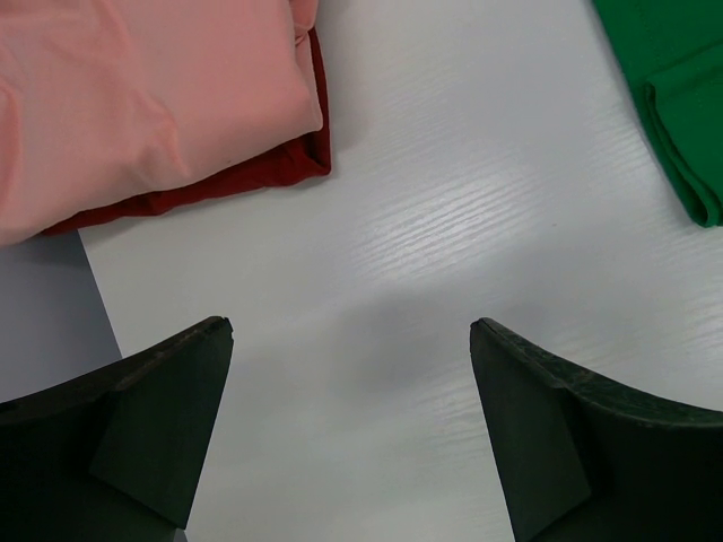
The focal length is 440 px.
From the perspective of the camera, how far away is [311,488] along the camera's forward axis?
0.260 m

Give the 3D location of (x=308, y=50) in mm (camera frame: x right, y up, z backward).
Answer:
(-27, 111, -215)

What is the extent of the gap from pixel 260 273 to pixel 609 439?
0.726 ft

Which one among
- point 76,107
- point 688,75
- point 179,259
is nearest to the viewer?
point 688,75

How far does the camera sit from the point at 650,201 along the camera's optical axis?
0.196 m

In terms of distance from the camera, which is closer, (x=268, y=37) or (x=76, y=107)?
(x=268, y=37)

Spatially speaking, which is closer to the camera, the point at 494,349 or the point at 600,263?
the point at 494,349

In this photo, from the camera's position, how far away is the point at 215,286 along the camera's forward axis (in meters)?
0.272

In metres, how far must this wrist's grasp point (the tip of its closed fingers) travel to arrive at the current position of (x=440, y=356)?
0.096

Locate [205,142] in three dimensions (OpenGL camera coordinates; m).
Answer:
(-0.076, 0.064, -0.208)

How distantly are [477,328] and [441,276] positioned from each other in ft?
0.294

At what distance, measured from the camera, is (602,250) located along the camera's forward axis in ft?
0.667

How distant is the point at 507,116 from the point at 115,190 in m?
0.207

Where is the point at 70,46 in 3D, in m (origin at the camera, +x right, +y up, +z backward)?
(-0.155, 0.121, -0.230)

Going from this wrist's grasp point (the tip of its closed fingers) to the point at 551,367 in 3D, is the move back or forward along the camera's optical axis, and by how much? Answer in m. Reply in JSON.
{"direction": "back", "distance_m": 0.053}

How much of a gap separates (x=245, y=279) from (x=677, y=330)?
0.732 ft

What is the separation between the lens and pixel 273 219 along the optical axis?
0.256m

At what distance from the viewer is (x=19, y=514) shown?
63 mm

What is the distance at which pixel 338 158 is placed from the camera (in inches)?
9.50

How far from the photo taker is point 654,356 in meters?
0.199

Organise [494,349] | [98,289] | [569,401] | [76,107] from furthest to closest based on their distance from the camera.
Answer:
1. [98,289]
2. [76,107]
3. [494,349]
4. [569,401]

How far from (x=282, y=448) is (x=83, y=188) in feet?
0.604

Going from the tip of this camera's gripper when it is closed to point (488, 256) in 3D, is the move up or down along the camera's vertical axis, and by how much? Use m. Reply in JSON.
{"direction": "up", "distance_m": 0.026}

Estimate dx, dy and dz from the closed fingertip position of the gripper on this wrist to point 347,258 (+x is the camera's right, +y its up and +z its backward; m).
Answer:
(-0.004, 0.027, -0.094)

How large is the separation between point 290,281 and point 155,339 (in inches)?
4.27

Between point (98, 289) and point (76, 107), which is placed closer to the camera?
point (76, 107)

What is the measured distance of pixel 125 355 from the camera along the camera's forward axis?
0.299 meters
